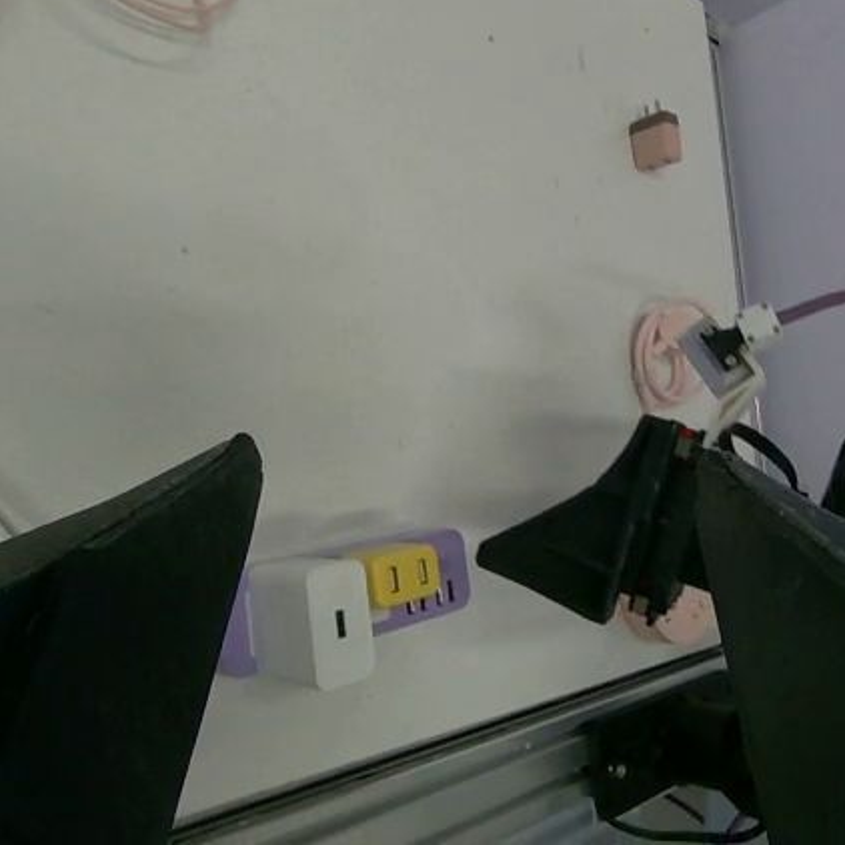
**Question:** If the image is given a quarter turn clockwise, would the small brown plug at (655, 135) end up above or below the purple power strip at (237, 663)?
**Answer:** below

**Question:** Looking from the camera, should the label 'the yellow plug adapter is on the left of the purple power strip' be rejected?
**Answer:** yes

**Question:** First claim: the yellow plug adapter is closer to the camera than the small brown plug at (655, 135). Second claim: the small brown plug at (655, 135) is closer to the camera than the yellow plug adapter. Which should be accepted, the second claim or the first claim?
**Answer:** the first claim

**Question:** Would the purple power strip need a longer hook than the small brown plug at (655, 135) to pull it in to the camera?
**Answer:** no

**Question:** Suppose wrapping paper unrolled sideways across the frame reached the small brown plug at (655, 135) first and the white plug at (307, 603) second. Which edge, left or right, did it start at?
**Answer:** right

**Question:** If the photo were rotated 90 degrees clockwise, which would be further right: the yellow plug adapter or the small brown plug at (655, 135)?
**Answer:** the small brown plug

